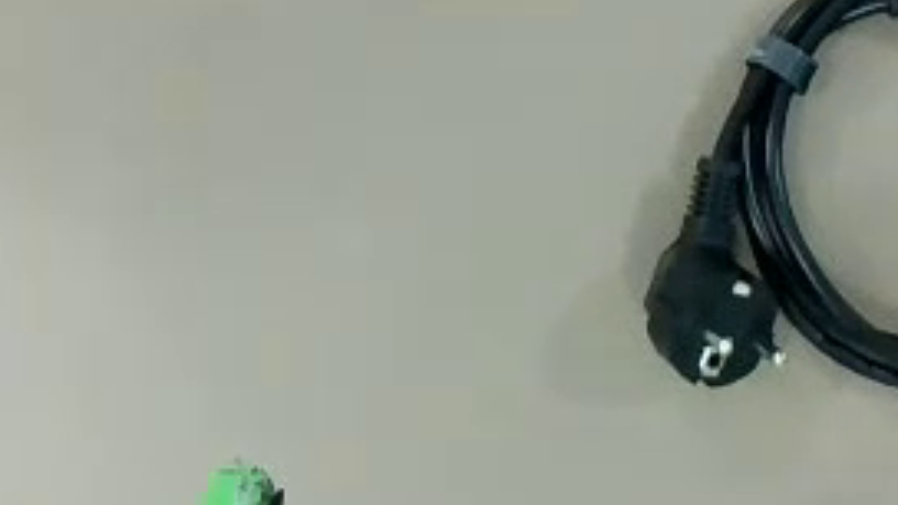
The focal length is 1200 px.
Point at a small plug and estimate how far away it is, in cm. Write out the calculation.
Location: (704, 305)
Endpoints: (695, 187), (720, 384)
Size in the image = sqrt((720 - 695)**2 + (384 - 187)**2) = 199 px
Real size ~ 6.2 cm
Depth = focal length * real size / size in the image = 1200 * 6.2 / 199 = 37.4 cm
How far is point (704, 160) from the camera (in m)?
0.372
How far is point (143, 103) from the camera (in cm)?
39.7
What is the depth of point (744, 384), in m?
0.383
